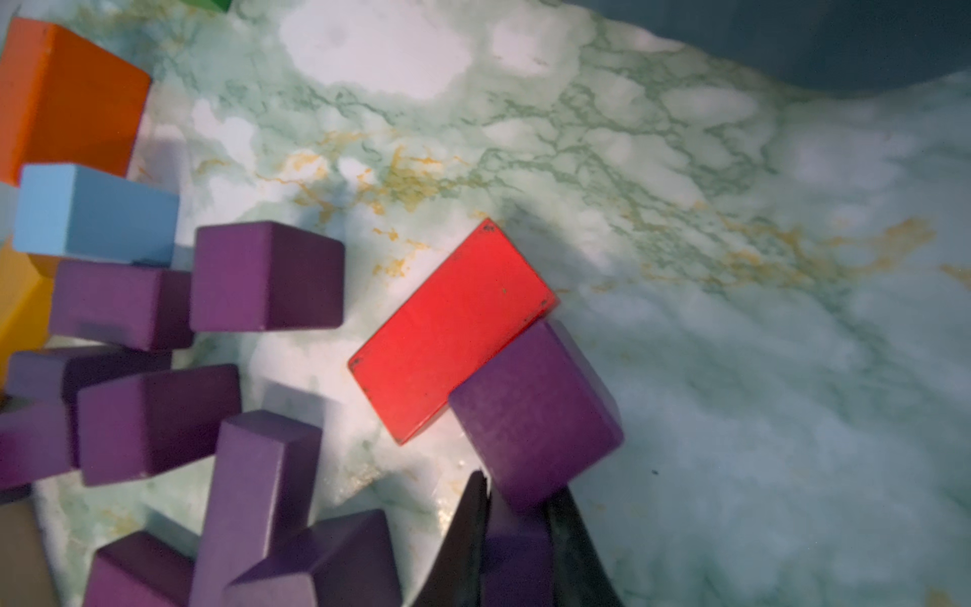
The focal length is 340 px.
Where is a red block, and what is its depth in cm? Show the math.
Location: (483, 296)
Endpoints: (370, 400), (524, 259)
Apparent size = √((524 - 370)² + (400 - 259)²) = 209 px
Real size ≈ 6.0 cm
Distance = focal length · real size / apparent size = 340 · 6.0 / 209 = 9.8 cm
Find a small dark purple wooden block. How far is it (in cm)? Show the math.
Location: (268, 451)
Endpoints: (208, 505), (306, 523)
Apparent size = √((306 - 208)² + (523 - 505)²) = 100 px
Real size ≈ 3.1 cm
Distance = focal length · real size / apparent size = 340 · 3.1 / 100 = 10.5 cm
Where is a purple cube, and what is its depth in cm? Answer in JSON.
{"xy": [268, 272], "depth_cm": 9.6}
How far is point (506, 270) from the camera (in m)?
0.095
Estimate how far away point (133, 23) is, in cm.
15.7
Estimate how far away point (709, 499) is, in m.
0.093
